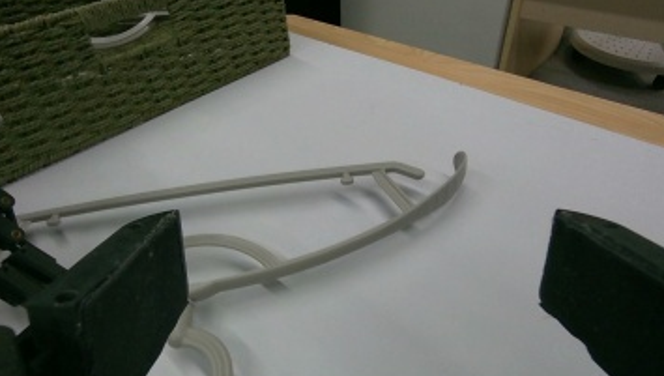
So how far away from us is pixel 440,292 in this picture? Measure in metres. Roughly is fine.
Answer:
0.25 metres
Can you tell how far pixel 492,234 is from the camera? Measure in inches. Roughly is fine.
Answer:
11 inches
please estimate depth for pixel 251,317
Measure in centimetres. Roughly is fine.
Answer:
25 centimetres
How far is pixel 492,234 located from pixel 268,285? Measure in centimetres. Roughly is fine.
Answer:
16 centimetres
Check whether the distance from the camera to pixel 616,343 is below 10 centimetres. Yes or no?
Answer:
Yes
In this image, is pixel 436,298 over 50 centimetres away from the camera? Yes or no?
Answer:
No
